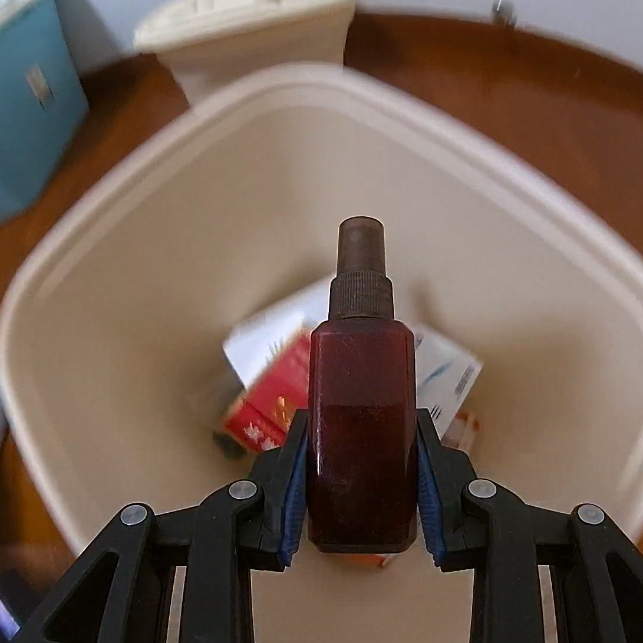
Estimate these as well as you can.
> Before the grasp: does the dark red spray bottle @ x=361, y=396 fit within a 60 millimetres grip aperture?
Yes
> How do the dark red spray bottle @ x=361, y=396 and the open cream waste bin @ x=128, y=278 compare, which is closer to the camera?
The dark red spray bottle, it seems.
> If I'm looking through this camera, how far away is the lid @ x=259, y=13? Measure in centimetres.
About 34.0 centimetres.
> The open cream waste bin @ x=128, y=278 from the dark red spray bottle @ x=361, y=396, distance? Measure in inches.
~7.2 inches
